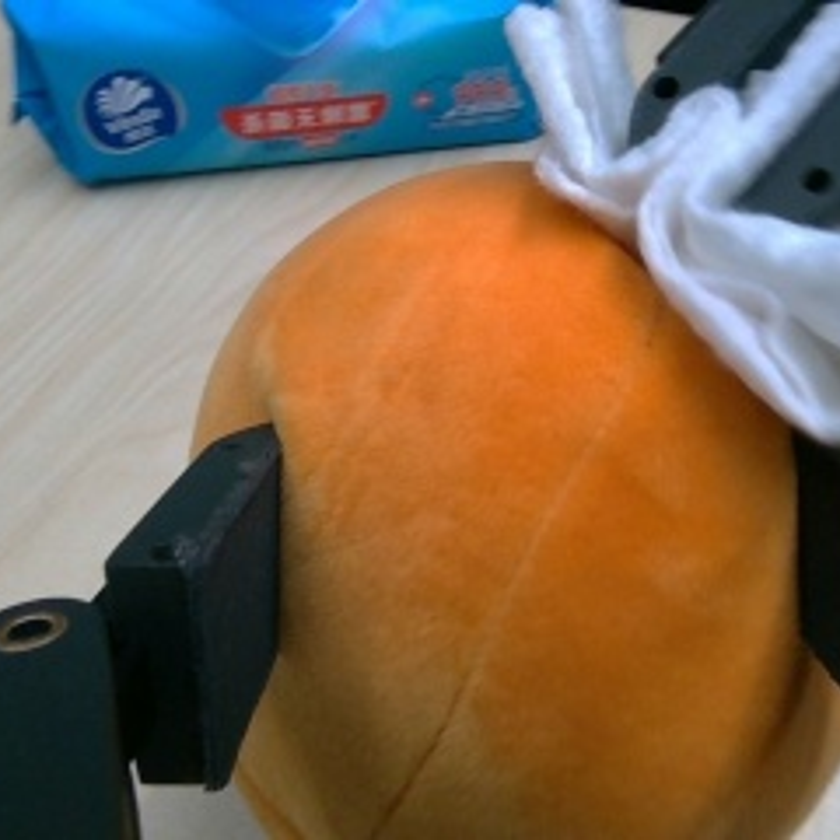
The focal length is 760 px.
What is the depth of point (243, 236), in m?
0.276
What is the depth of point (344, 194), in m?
0.292
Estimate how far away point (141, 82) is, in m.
0.264
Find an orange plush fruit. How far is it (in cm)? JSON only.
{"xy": [547, 677], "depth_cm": 7.4}
